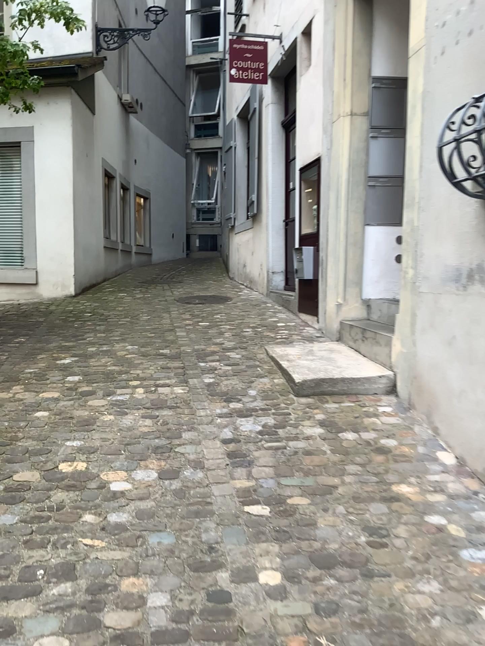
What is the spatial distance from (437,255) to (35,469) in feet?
7.52

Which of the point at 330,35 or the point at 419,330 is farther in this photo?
the point at 330,35

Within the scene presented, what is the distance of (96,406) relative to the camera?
3174mm

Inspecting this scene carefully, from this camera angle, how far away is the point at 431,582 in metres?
1.87

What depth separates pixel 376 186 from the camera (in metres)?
4.61

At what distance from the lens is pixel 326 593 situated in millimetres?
1803

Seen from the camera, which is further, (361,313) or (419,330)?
(361,313)

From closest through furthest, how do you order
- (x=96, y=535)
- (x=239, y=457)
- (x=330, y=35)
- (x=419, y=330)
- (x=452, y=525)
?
(x=96, y=535) → (x=452, y=525) → (x=239, y=457) → (x=419, y=330) → (x=330, y=35)

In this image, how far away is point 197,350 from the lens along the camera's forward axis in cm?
435

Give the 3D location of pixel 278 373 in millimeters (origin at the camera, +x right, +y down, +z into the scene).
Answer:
(257, 407, 3807)

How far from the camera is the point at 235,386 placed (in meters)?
3.57

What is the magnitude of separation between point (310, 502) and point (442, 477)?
27.1 inches

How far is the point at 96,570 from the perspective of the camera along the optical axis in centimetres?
187

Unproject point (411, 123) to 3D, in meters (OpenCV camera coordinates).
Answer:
(0.99, -1.12, 3.12)

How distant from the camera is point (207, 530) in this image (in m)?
2.11

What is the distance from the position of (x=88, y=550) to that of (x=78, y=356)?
2.40 meters

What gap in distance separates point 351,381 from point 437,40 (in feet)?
6.66

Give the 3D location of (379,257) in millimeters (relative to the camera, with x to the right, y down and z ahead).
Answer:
(1182, -504, 4633)

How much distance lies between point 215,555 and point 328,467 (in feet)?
2.70

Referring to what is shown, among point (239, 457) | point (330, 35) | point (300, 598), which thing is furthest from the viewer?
point (330, 35)

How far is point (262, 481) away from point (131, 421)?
2.97 ft

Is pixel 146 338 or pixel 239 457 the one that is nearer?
pixel 239 457

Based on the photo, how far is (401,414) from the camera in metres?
3.17
